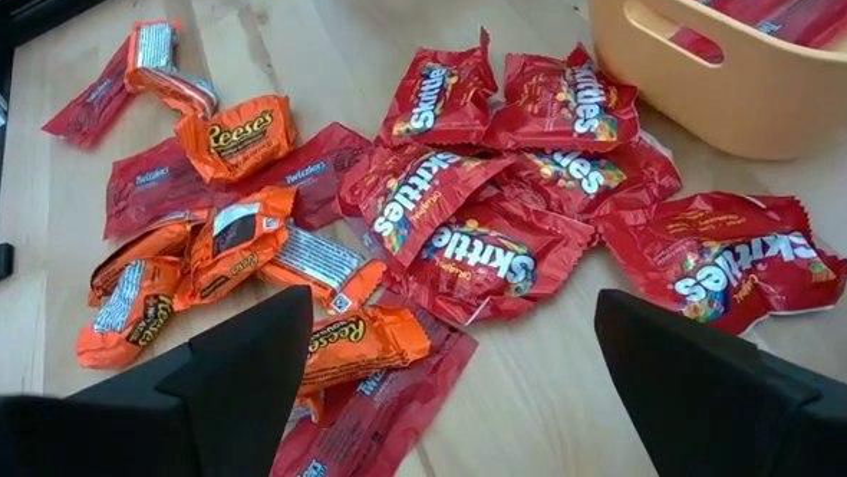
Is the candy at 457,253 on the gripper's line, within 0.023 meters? no
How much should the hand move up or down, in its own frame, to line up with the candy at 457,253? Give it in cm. The gripper should go 3.3 centimeters down.
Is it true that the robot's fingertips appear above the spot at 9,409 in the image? Yes.
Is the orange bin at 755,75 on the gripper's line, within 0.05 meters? no
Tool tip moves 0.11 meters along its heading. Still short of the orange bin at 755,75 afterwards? no
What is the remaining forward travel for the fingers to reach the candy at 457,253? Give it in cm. That'd be 9.9 centimeters.
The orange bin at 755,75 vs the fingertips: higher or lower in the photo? The orange bin at 755,75 is higher in the photo.
